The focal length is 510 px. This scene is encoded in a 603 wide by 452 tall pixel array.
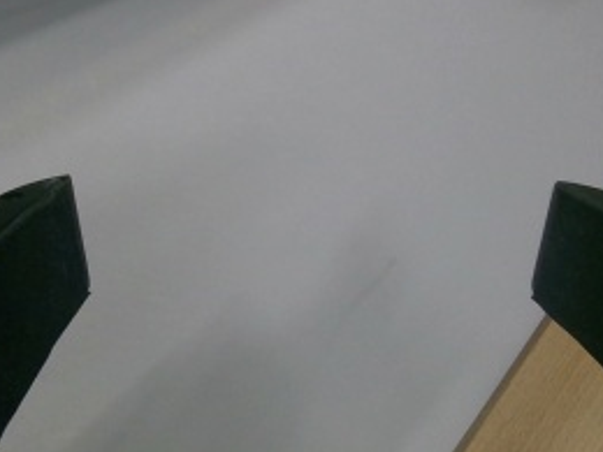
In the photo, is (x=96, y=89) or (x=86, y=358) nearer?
(x=86, y=358)

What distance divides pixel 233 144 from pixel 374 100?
0.06 metres

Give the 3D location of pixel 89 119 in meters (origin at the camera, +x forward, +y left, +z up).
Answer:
(0.177, 0.077, 0.039)

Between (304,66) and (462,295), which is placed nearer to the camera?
(462,295)

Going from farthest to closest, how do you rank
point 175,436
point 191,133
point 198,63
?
point 198,63
point 191,133
point 175,436

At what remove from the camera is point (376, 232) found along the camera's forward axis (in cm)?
16.8

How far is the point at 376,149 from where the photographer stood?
7.48 inches

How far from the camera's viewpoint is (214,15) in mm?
221

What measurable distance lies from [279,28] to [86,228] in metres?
0.13

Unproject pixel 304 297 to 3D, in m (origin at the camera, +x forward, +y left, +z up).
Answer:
(0.151, -0.001, -0.021)

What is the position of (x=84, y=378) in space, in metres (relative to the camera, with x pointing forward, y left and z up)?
(0.128, 0.056, -0.039)

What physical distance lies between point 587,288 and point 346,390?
0.229ft

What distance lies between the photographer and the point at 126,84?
190 mm

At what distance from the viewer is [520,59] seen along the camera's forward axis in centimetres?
23.7

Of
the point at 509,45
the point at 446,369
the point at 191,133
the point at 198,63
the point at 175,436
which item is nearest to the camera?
the point at 175,436

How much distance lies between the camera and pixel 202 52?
0.21 metres

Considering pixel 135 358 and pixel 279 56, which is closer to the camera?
pixel 135 358

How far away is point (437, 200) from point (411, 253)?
2.6 cm

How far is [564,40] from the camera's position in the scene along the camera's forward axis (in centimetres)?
25.0

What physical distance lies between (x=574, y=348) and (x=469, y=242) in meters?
0.04

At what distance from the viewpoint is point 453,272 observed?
0.539 feet

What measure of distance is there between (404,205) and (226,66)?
93 mm

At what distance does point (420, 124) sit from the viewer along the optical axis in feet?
0.66
